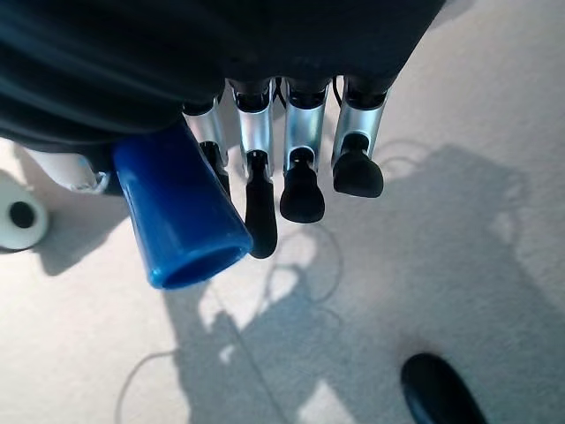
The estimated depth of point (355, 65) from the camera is 3.2 in.
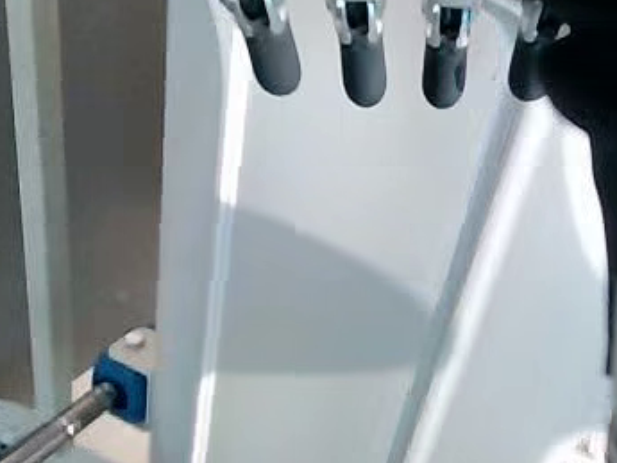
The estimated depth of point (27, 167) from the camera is 21.6 in.
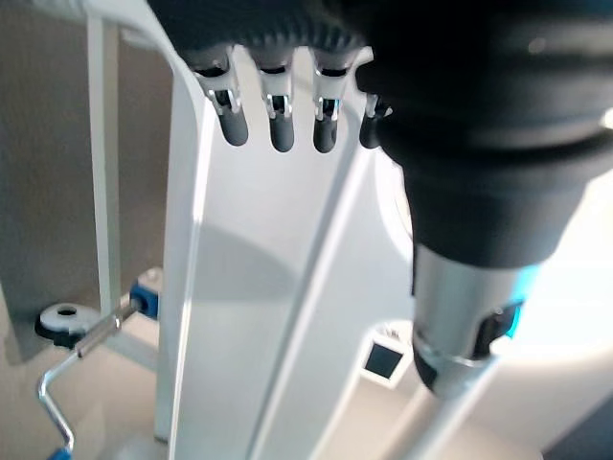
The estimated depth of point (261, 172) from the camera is 9.2 in.
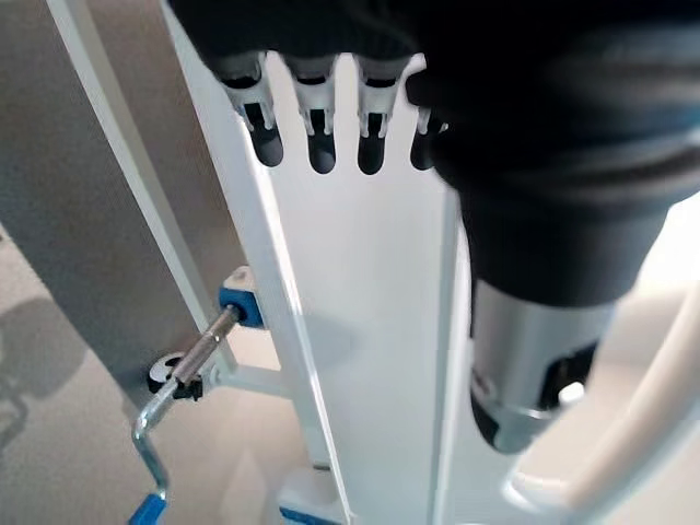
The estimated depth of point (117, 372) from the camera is 22.1 in.
